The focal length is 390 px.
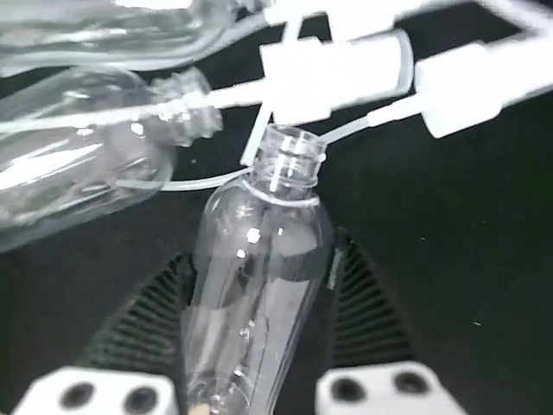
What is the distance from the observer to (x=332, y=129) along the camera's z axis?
5.41 inches

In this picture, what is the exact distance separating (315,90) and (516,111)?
6.8 cm

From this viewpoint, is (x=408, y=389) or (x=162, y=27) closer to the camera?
(x=408, y=389)

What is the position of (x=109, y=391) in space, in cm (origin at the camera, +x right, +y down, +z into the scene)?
(-3.1, 3.7, 7.6)

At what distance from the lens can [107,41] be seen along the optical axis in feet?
0.427

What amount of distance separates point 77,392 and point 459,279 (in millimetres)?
138

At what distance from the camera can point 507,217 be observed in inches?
5.74

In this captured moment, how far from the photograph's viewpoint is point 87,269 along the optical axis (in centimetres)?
16.3

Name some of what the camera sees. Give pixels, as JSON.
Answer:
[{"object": "clear open-necked bottle", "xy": [259, 259]}]

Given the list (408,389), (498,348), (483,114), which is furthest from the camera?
(498,348)

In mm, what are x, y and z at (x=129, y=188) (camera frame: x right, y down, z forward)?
(-52, -5, 143)

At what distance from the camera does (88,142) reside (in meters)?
0.133

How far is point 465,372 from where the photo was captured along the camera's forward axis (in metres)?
0.173

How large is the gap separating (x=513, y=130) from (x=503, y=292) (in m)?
0.066

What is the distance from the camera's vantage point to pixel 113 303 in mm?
168

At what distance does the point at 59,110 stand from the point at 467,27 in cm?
13.7

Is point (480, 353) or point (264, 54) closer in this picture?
point (264, 54)

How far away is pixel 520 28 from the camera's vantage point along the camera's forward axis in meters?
0.124
